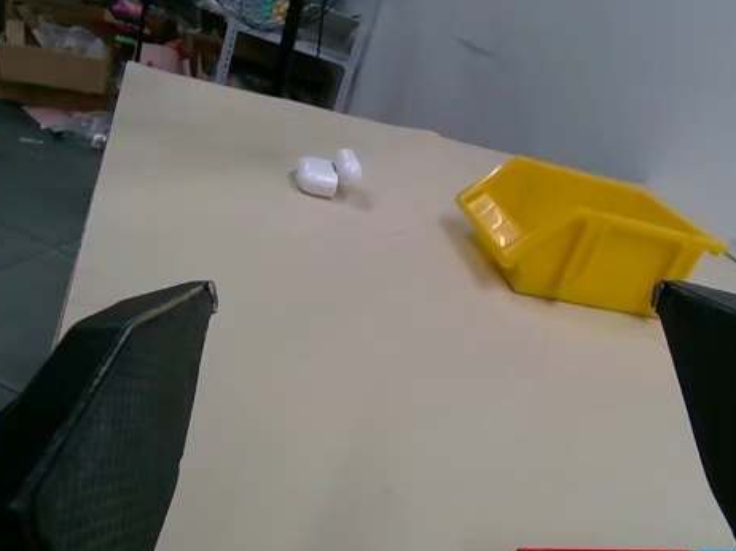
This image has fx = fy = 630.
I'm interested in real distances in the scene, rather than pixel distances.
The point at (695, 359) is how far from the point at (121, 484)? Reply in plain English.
About 7.6cm apart.
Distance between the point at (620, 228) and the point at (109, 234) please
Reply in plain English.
Best guess: 33.2cm.
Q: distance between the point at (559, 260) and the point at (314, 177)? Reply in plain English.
Straight line: 20.3cm.
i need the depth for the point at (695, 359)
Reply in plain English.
8.7cm or so.
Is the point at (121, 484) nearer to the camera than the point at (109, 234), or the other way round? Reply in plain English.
The point at (121, 484), by the look of it.
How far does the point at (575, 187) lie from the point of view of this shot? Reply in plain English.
The camera is 53.3cm from the point at (575, 187).
